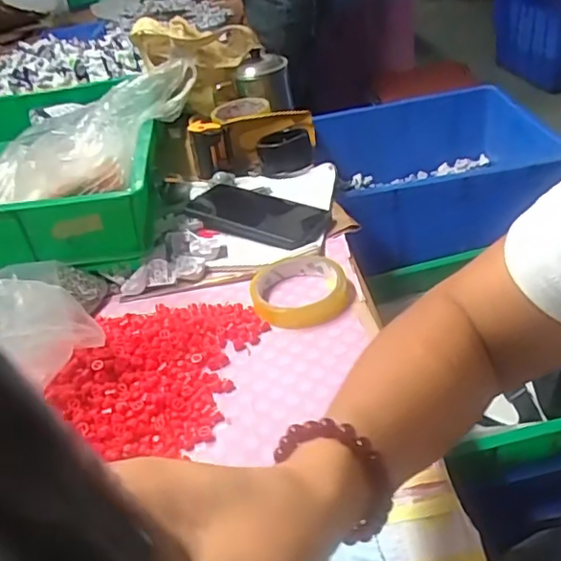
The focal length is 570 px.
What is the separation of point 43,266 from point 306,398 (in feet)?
1.019

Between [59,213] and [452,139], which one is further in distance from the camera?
[452,139]

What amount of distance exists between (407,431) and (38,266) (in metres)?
0.442

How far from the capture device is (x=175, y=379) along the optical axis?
0.478 meters

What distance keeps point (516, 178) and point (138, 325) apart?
32.19 inches

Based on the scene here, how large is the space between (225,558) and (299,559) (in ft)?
0.070

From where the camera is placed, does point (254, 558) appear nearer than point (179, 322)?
Yes

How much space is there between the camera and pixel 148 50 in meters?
1.117

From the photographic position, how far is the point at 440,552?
13.00 inches

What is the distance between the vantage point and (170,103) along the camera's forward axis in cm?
81.1

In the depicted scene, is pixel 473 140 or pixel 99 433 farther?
pixel 473 140

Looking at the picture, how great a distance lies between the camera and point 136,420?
43.5cm

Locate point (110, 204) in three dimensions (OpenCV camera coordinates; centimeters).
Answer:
(-17.4, -7.8, 58.2)

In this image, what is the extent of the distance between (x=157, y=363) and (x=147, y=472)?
1.082 feet

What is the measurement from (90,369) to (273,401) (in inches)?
6.11

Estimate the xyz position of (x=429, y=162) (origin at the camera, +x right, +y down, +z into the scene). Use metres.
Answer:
(0.393, -0.312, 1.506)

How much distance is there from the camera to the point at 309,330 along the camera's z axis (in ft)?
1.666

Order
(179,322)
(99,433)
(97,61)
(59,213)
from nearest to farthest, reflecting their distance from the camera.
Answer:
(99,433)
(179,322)
(59,213)
(97,61)

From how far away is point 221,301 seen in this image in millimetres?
581

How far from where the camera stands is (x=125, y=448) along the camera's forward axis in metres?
0.418

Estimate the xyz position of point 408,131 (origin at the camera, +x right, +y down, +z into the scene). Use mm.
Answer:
(324, -377, 1446)

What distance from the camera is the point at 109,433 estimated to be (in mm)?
423

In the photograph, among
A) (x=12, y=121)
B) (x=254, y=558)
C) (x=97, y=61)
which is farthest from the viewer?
(x=97, y=61)
